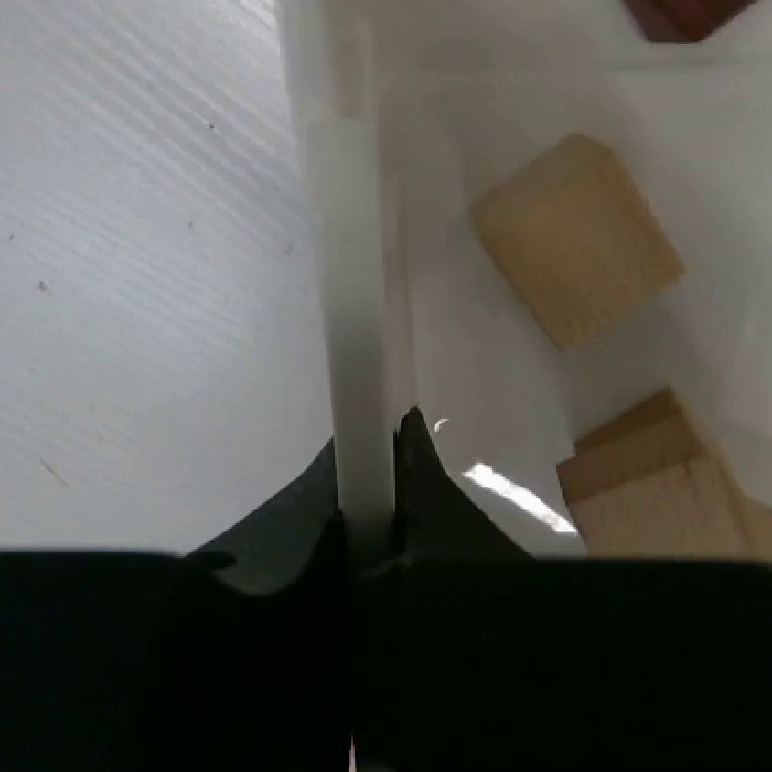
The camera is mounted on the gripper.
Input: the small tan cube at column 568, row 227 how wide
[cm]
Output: About 3.3 cm across.
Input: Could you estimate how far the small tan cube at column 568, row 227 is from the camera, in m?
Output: Roughly 0.154 m from the viewpoint.
